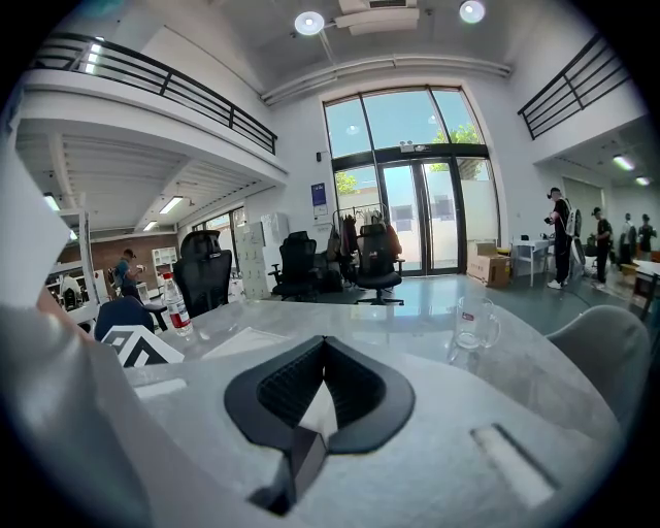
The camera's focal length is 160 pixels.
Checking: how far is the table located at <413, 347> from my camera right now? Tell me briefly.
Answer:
Around 0.30 m.
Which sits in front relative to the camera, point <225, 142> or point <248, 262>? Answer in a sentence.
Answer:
Point <225, 142> is nearer.
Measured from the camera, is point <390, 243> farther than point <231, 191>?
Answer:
No
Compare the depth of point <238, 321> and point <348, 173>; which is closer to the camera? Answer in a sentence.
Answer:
The nearer one is point <238, 321>.
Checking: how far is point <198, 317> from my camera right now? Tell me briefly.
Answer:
Somewhere near 0.56 m.
